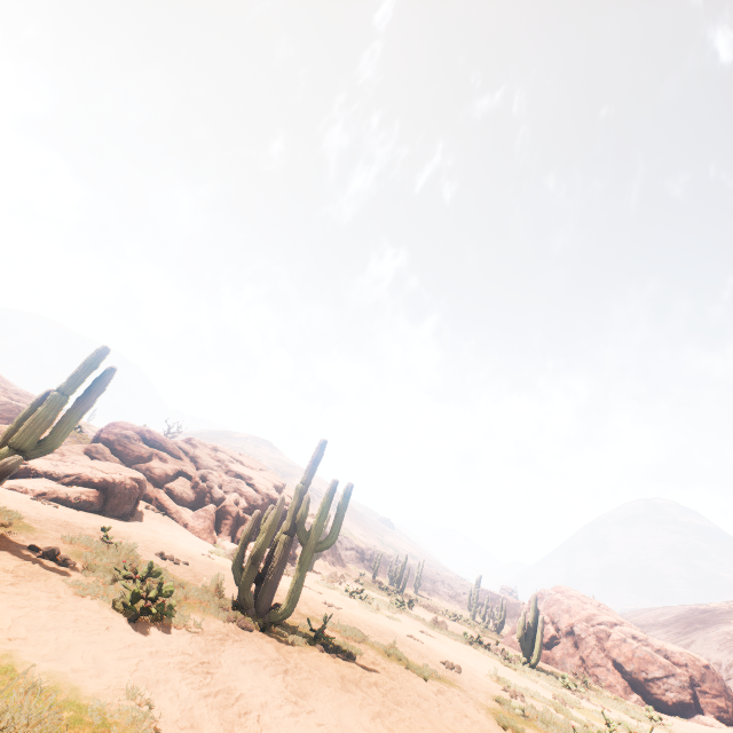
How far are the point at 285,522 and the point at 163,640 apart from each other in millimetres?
3715

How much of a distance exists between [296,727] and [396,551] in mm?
77816

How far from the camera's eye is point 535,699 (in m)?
10.3

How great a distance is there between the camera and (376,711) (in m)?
5.04

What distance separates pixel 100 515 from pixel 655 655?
93.1ft

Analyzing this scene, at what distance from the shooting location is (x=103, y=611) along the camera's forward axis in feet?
16.0

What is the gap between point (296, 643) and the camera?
21.7 feet

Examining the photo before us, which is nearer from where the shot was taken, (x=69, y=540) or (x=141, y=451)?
(x=69, y=540)

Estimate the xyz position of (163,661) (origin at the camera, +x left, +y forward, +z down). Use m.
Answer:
(2.28, 4.10, 3.30)

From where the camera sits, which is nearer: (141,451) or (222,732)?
(222,732)

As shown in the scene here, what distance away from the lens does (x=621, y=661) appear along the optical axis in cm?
2070

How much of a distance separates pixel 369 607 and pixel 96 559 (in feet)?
38.0

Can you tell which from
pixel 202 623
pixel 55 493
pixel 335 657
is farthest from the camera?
pixel 55 493

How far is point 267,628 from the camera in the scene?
277 inches

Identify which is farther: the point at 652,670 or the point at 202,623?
the point at 652,670

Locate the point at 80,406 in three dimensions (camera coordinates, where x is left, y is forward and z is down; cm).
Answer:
(562, 721, 78)

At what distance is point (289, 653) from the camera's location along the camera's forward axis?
6129 mm

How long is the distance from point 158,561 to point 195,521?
8.30m

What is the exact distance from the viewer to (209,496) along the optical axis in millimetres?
18016

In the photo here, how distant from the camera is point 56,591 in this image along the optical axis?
492 cm

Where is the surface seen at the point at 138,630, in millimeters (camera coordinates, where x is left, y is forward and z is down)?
(2942, 4719, 3399)

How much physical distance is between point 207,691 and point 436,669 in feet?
25.5

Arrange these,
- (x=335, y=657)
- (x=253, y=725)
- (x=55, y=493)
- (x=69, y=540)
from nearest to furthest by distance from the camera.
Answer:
(x=253, y=725), (x=335, y=657), (x=69, y=540), (x=55, y=493)
